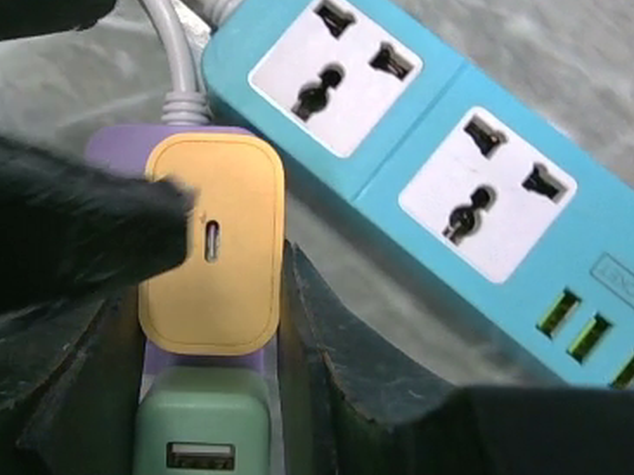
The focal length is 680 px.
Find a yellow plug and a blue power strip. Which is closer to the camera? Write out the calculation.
Yellow plug: at (215, 304), depth ≈ 12.8 cm
Blue power strip: at (536, 243), depth ≈ 17.0 cm
Comparison: 12.8 < 17.0
Answer: yellow plug
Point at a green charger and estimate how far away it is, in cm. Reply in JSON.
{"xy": [205, 420], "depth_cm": 12.4}
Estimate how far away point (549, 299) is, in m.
0.168
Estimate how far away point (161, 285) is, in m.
0.129
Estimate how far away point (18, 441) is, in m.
0.069
